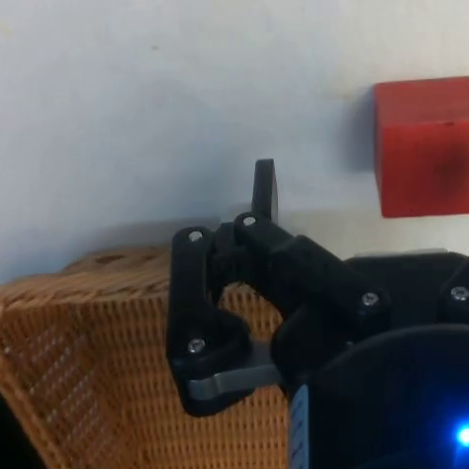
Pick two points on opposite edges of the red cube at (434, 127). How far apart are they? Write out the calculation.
True span ≈ 6.6 cm
Edge pixels: (432, 79), (439, 214)
Span in pixels = √((439 − 432)² + (214 − 79)²) = 135 px
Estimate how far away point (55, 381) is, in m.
0.372
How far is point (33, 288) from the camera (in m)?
0.301
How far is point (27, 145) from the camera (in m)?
0.318
